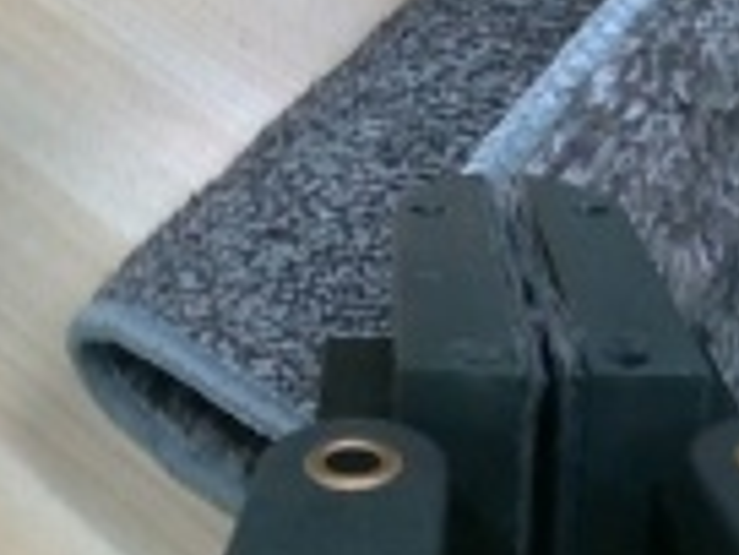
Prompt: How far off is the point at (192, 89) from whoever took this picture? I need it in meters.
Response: 0.213 m

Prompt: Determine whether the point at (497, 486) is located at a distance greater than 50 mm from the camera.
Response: yep

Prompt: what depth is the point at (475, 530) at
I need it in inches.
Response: 3.1 in

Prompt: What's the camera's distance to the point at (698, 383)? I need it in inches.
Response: 3.0 in

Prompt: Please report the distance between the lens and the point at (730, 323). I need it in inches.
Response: 7.3 in

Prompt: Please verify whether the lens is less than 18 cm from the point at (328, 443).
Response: yep

